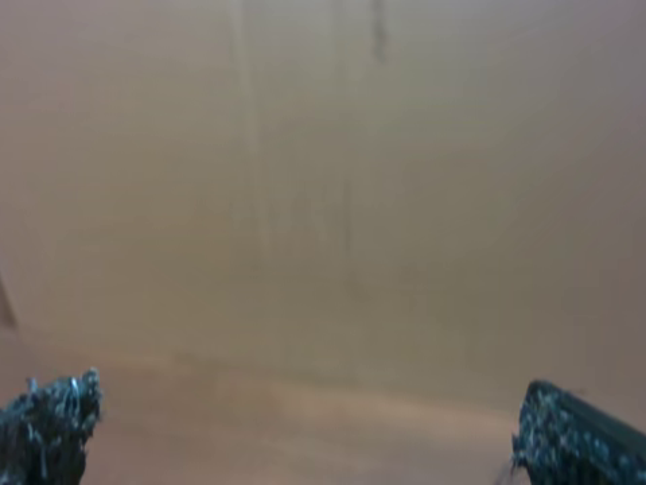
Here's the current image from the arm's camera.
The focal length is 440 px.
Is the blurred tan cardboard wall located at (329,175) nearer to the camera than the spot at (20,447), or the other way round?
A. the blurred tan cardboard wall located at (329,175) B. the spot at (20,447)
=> B
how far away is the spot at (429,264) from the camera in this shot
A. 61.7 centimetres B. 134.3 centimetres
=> A
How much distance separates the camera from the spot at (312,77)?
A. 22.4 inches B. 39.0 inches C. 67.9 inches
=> A
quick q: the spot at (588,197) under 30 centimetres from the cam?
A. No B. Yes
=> A
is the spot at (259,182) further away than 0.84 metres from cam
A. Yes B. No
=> B
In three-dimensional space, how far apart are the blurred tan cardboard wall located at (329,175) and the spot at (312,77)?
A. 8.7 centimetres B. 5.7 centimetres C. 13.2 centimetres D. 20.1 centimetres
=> C
